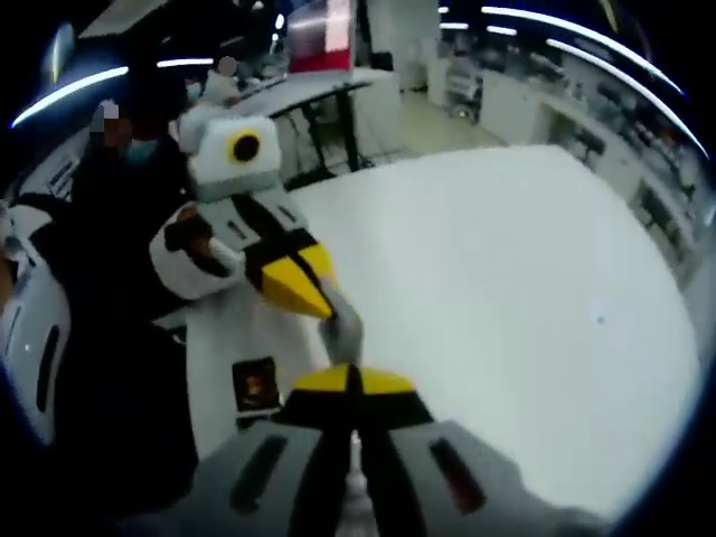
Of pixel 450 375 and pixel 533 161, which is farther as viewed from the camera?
pixel 533 161

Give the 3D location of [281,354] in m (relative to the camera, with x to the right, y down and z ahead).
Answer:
(-0.089, 0.105, 0.256)

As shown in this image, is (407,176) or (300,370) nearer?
(300,370)

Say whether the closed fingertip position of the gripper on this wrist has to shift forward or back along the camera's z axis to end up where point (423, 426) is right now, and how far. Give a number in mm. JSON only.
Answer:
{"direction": "back", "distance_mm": 70}

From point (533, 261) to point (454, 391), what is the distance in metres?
0.234

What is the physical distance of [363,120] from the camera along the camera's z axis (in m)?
1.623

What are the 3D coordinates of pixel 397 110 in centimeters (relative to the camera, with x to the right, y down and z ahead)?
(33.9, -128.3, 160.2)

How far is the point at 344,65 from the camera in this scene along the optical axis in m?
0.348

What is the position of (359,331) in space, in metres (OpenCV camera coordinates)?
(0.002, 0.038, 0.133)

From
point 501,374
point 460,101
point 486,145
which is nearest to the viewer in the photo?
point 501,374

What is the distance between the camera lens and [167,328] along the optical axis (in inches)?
15.03

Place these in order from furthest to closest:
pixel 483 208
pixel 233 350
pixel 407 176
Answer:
pixel 407 176, pixel 483 208, pixel 233 350

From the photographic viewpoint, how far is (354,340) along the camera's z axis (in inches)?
5.16

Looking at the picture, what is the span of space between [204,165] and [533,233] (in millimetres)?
457

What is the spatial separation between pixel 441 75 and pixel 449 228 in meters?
3.452

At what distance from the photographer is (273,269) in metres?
0.137

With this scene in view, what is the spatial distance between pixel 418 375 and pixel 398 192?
12.23 inches

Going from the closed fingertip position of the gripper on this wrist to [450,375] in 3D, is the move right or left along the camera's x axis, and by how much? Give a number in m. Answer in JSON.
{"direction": "right", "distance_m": 0.090}

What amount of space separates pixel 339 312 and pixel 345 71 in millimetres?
478

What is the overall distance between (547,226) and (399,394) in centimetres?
43.6

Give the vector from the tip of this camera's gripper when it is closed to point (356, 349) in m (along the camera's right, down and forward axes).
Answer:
(-0.011, -0.006, 0.006)

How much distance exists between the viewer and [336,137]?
197.5 cm

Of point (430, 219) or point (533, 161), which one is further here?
point (533, 161)

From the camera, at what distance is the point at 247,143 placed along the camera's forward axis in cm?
14.5

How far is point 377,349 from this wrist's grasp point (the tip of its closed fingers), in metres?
0.128

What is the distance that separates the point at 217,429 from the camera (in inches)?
7.76

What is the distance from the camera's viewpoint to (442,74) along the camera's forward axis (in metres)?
2.288
